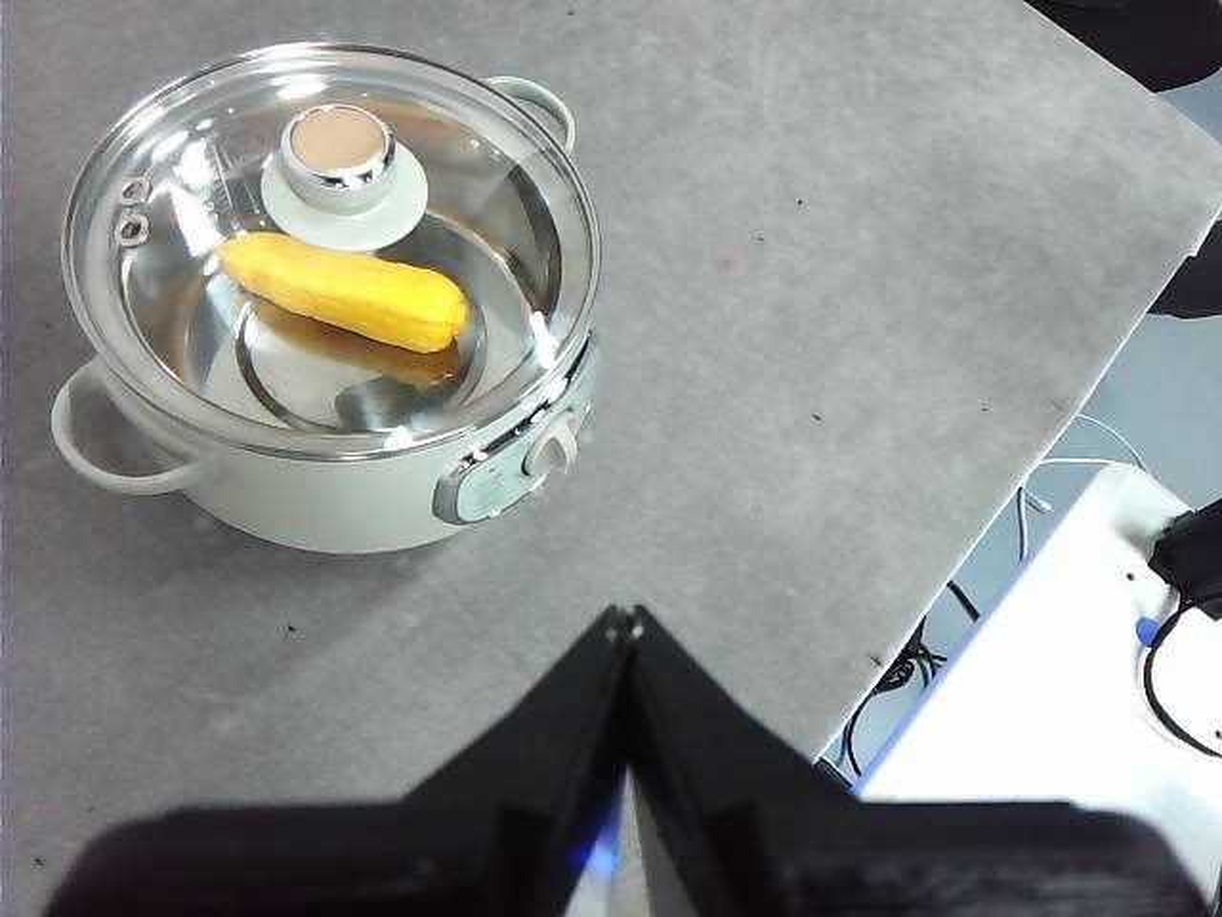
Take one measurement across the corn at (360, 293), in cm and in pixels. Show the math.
True size ≈ 13.1 cm
Edge pixels: (220, 254), (465, 322)
Size in the image = sqrt((465 - 220)^2 + (322 - 254)^2) = 254 px
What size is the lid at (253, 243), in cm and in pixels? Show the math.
True size ≈ 24.0 cm
Edge pixels: (67, 225), (595, 277)
Size in the image = sqrt((595 - 67)^2 + (277 - 225)^2) = 531 px
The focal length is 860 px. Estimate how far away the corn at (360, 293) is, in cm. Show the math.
Distance = focal length * true size / size in the image = 860 * 13.1 / 254 = 44.4 cm
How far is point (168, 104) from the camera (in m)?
0.42
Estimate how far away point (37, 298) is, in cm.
52.1
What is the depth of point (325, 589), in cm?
47.5
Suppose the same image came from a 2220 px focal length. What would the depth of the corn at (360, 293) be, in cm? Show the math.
Distance = focal length * true size / size in the image = 2220 * 13.1 / 254 = 114.5 cm
